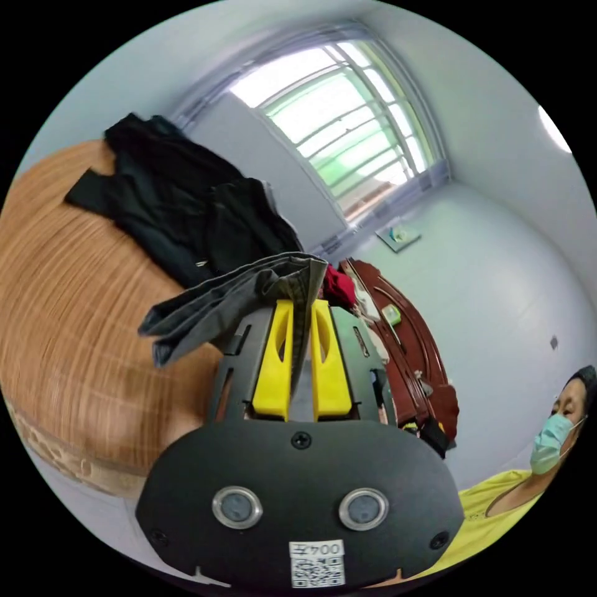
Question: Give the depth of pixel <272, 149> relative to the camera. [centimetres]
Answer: 218.1 centimetres.

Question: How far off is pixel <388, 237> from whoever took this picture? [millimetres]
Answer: 3044 millimetres.

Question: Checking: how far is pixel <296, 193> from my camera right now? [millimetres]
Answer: 2763 millimetres.

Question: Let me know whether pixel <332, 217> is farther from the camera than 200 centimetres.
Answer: Yes.

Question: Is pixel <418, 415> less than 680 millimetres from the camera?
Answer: No.

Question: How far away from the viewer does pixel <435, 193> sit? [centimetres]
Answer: 260.8 centimetres.

